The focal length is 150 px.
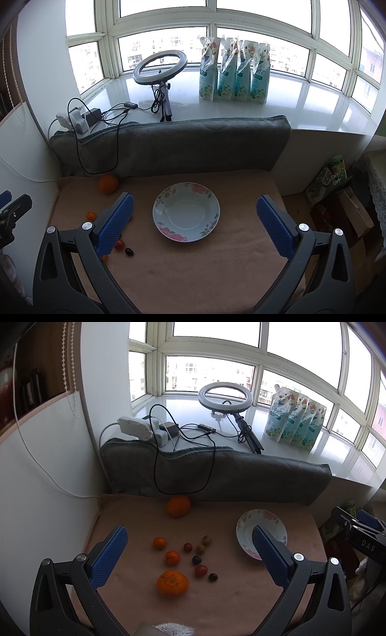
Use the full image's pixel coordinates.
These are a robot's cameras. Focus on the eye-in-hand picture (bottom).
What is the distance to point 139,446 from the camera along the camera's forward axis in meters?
0.376

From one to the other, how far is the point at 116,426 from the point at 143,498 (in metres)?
0.272

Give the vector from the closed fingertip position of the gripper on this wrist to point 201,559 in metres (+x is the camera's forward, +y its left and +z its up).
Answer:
(0.231, -0.032, -0.173)

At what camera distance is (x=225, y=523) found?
44.3cm

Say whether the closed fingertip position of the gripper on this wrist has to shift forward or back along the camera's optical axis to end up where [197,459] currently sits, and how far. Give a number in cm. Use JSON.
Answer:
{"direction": "forward", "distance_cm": 24.7}

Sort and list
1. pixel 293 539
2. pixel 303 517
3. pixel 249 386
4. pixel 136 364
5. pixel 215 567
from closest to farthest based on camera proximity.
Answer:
pixel 215 567
pixel 293 539
pixel 303 517
pixel 136 364
pixel 249 386

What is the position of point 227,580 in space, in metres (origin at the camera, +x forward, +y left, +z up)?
(0.316, -0.096, -0.255)

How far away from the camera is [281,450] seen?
45.6cm

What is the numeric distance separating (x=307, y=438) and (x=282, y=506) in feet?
1.060

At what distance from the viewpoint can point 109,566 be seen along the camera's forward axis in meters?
0.073

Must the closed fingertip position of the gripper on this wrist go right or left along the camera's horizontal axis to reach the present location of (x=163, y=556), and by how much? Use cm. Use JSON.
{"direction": "left", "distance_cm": 7.3}

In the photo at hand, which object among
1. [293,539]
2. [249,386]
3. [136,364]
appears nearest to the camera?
[293,539]

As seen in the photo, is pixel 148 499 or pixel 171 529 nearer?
pixel 171 529

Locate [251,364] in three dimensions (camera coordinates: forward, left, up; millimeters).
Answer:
(699, -412, 789)

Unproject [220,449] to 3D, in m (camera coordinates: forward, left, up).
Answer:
(0.383, -0.080, 0.087)

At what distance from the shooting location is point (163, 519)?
0.441 meters

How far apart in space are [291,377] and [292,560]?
3.988 feet

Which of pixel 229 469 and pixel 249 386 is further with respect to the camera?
pixel 249 386

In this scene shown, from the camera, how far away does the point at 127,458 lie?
387 millimetres

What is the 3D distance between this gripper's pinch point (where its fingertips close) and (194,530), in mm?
313

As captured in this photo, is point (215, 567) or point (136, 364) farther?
point (136, 364)

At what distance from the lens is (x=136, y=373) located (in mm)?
636

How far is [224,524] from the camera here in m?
0.440

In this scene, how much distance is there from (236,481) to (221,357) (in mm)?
859

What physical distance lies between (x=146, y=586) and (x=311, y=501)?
67.5cm

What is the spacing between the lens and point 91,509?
0.387m

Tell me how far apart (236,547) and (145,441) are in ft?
1.298
